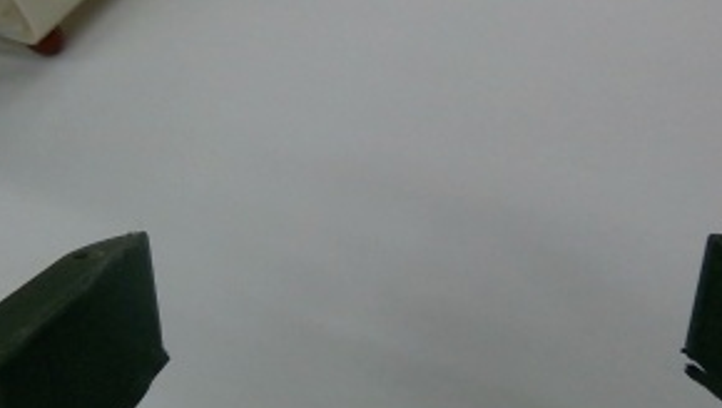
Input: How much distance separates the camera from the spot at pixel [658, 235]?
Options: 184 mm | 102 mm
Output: 184 mm
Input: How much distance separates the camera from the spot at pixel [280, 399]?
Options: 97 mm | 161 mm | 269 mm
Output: 161 mm
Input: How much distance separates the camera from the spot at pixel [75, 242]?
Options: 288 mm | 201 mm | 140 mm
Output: 201 mm
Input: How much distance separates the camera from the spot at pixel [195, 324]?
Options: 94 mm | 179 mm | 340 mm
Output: 179 mm
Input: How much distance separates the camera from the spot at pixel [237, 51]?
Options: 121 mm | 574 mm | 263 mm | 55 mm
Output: 263 mm
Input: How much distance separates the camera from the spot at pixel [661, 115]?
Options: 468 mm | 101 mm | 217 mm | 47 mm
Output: 217 mm
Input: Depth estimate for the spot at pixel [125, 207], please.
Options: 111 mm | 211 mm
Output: 211 mm
